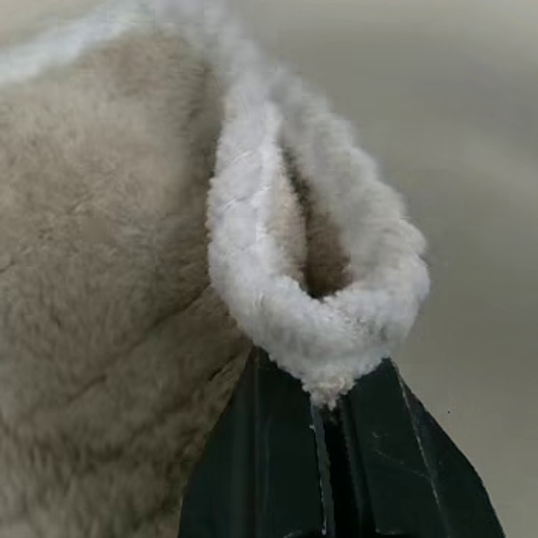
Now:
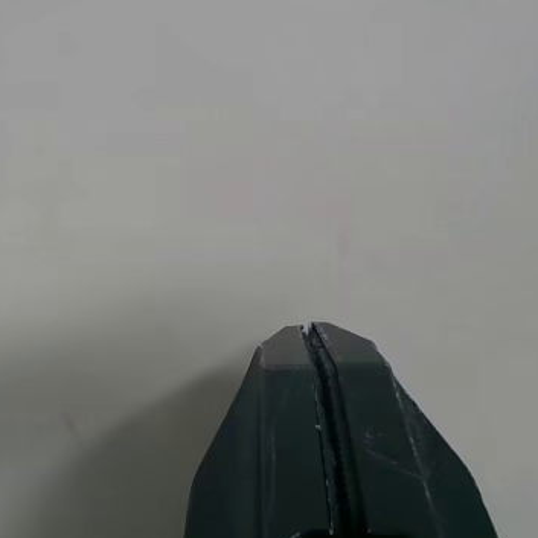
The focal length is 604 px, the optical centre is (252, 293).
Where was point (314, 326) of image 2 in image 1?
moved
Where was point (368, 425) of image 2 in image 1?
on the gripper
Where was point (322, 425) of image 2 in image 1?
on the gripper
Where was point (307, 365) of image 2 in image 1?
on the gripper
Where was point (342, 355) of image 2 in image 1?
on the gripper
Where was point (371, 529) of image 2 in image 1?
on the gripper
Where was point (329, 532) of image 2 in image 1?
on the gripper
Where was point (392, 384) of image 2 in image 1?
on the gripper
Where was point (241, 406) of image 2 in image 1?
on the gripper
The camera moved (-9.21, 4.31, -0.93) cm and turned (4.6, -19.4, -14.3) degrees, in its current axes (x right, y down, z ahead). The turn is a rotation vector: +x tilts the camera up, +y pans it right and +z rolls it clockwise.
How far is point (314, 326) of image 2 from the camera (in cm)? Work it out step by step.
Match in image 1: it moved, so can't triangulate
Depth by eye ≈ 9.3 cm
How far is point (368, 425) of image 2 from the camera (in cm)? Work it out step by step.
Match in image 1: it moves with the camera, so can't triangulate
Depth by eye ≈ 6.7 cm
